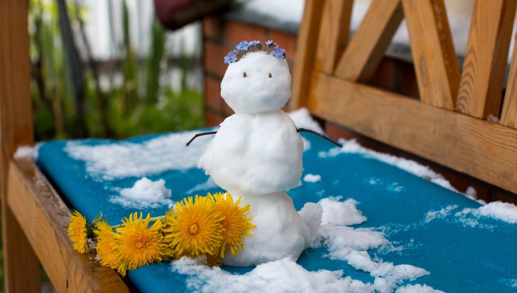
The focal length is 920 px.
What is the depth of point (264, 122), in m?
0.627
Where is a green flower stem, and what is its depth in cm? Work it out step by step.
Position in the image: (151, 221)
Edge pixels: (111, 227), (164, 216)
Size in the image = √((164 - 111)² + (227 - 216)²) = 54 px
Physical size ≈ 3.8 cm
Distance from the camera = focal length · physical size / size in the image = 920 · 3.8 / 54 = 64.7 cm
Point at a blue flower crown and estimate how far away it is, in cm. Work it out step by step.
Position in the image: (255, 48)
Edge pixels: (224, 56), (284, 49)
Size in the image = √((284 - 224)² + (56 - 49)²) = 60 px
Physical size ≈ 4.1 cm
Distance from the camera = focal length · physical size / size in the image = 920 · 4.1 / 60 = 62.9 cm
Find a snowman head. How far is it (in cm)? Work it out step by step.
Position in the image: (256, 79)
Edge pixels: (237, 113), (275, 43)
Size in the image = √((275 - 237)² + (113 - 43)²) = 80 px
Physical size ≈ 5.4 cm
Distance from the camera = focal length · physical size / size in the image = 920 · 5.4 / 80 = 62.1 cm
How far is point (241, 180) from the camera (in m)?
0.625
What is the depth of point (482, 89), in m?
0.776
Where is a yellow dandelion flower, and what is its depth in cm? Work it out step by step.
Position in the image: (232, 222)
Edge pixels: (226, 192), (238, 253)
Size in the image = √((238 - 226)² + (253 - 192)²) = 62 px
Physical size ≈ 4.2 cm
Distance from the camera = focal length · physical size / size in the image = 920 · 4.2 / 62 = 62.3 cm
